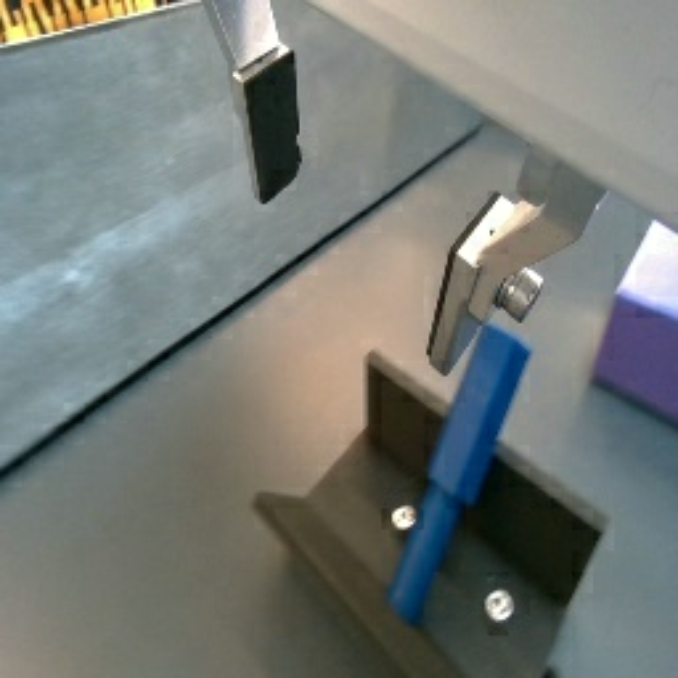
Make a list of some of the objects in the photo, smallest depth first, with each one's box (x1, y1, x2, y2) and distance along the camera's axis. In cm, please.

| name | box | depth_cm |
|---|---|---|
| blue plastic peg | [389, 326, 530, 625] | 16.8 |
| dark gray metal bracket | [257, 355, 604, 678] | 18.4 |
| purple box | [593, 222, 678, 424] | 24.2 |

